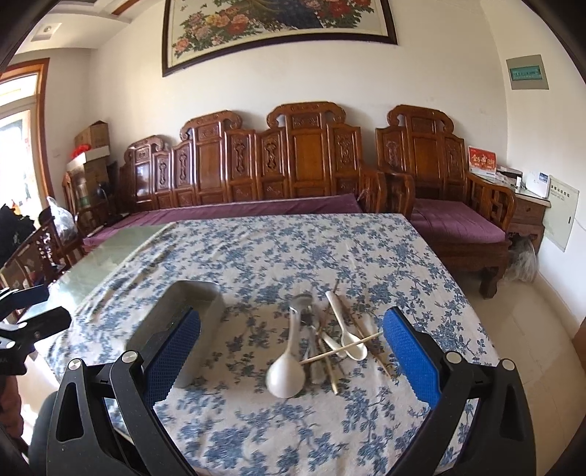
Locate the big white ladle with one point. Don't guess: give "n/a" if it isn't shown.
(287, 370)
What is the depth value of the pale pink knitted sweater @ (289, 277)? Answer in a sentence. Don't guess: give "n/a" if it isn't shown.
n/a
Depth estimate for the cloth @ (256, 249), please. Tell me briefly. Don't guess: give "n/a" if it isn't shown.
About 64.2 cm from the camera.
